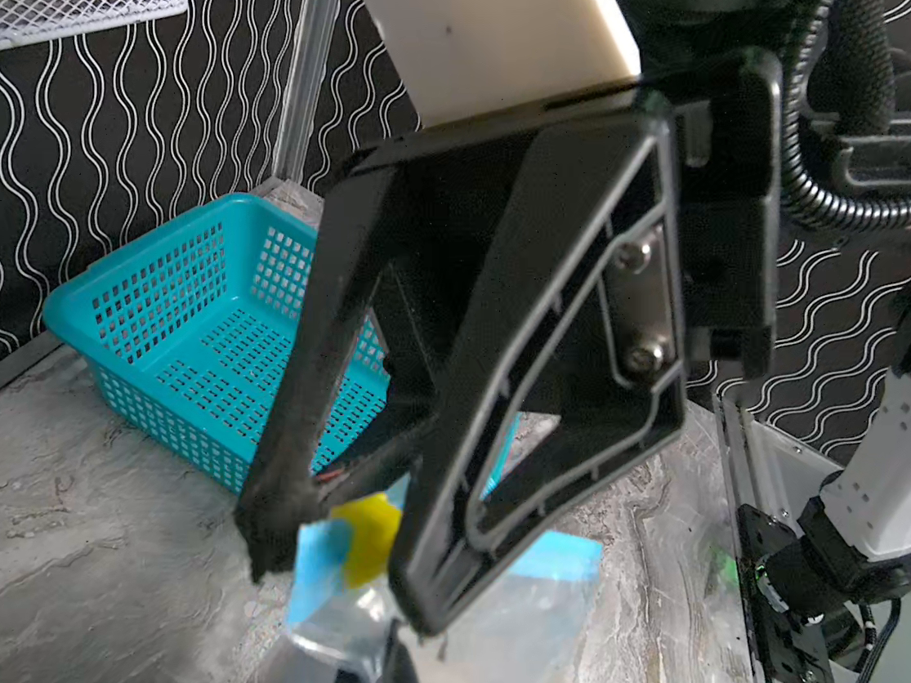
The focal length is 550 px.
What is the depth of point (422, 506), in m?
0.080
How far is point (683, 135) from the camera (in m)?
0.106
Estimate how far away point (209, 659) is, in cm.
37.8
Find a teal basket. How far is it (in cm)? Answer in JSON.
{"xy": [176, 316], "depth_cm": 53.7}
